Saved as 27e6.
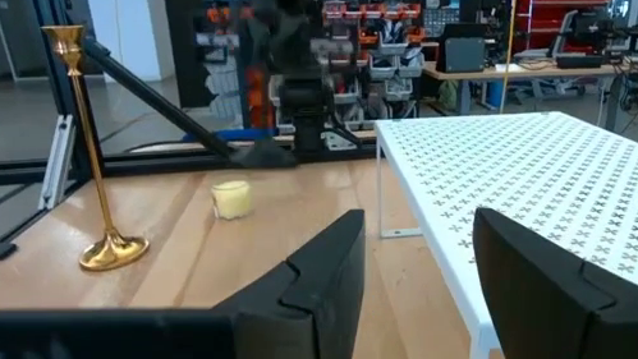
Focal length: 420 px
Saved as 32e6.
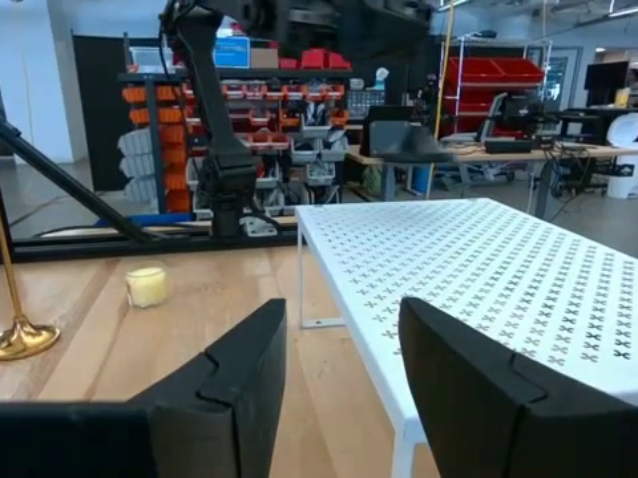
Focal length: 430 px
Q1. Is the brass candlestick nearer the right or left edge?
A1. Left.

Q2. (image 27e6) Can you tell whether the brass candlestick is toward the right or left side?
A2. Left.

